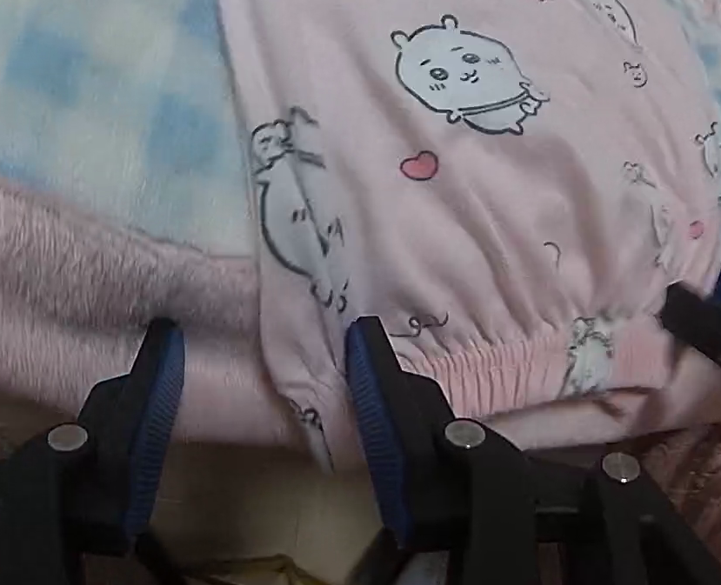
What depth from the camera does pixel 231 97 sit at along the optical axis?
0.105 m

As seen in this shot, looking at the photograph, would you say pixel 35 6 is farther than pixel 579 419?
No

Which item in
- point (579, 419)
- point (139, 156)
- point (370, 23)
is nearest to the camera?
point (139, 156)

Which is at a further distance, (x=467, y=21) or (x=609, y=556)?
(x=467, y=21)

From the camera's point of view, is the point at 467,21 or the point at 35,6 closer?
the point at 35,6

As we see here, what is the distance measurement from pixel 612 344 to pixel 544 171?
0.185ft

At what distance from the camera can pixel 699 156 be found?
0.653ft

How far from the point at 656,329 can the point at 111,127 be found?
0.173m

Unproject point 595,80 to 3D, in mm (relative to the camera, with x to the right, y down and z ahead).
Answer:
(87, -70, 167)

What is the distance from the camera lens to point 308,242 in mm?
108

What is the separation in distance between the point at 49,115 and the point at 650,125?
0.660 feet

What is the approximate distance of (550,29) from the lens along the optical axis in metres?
0.162

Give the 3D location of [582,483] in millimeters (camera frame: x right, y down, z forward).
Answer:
(36, 31, 77)

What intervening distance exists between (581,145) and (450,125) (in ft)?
0.171

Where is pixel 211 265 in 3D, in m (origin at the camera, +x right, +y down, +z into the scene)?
(-0.028, -0.005, 0.099)

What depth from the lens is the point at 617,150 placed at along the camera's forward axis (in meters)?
0.163

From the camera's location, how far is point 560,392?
0.136 meters

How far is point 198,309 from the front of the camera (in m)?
0.100

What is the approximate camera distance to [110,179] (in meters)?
0.088

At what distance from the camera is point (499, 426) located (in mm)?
134

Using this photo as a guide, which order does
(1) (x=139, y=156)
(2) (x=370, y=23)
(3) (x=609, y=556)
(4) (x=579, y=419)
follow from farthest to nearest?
(4) (x=579, y=419) > (2) (x=370, y=23) > (1) (x=139, y=156) > (3) (x=609, y=556)

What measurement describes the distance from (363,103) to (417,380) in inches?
2.50
